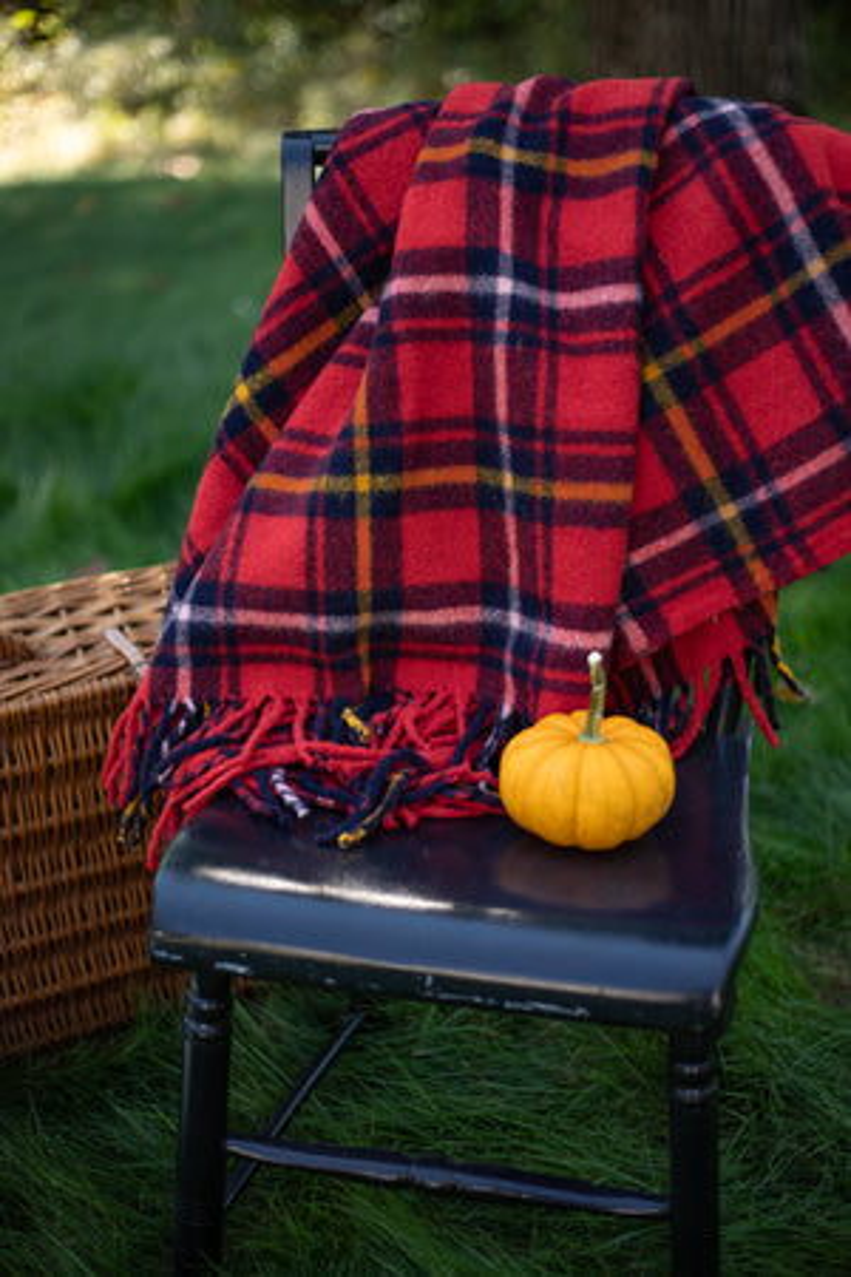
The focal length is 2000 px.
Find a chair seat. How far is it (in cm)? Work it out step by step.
Location: (480, 909)
Opposite edges: (157, 909), (753, 909)
Size in pixels = 753 − 157 = 596 px
Physical size ≈ 37.5 cm
Distance from the camera = focal length × physical size / size in pixels = 2000 × 37.5 / 596 = 125.8 cm
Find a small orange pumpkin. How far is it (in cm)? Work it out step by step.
Location: (588, 776)
Opposite edges: (500, 781), (673, 767)
Size in pixels = √((673 − 500)² + (781 − 767)²) = 174 px
Physical size ≈ 11.2 cm
Distance from the camera = focal length × physical size / size in pixels = 2000 × 11.2 / 174 = 128.7 cm
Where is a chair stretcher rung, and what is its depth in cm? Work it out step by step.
Location: (449, 1176)
Opposite edges: (228, 1142), (665, 1210)
Size in pixels = √((665 − 228)² + (1210 − 1142)²) = 442 px
Physical size ≈ 30.1 cm
Distance from the camera = focal length × physical size / size in pixels = 2000 × 30.1 / 442 = 136.2 cm
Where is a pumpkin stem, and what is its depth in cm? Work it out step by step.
Location: (594, 699)
Opposite edges: (594, 742), (597, 654)
Size in pixels = √((597 − 594)² + (742 − 654)²) = 88 px
Physical size ≈ 5.8 cm
Distance from the camera = focal length × physical size / size in pixels = 2000 × 5.8 / 88 = 131.8 cm
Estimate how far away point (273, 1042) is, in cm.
176.9
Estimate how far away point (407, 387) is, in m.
1.448
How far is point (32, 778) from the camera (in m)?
1.634
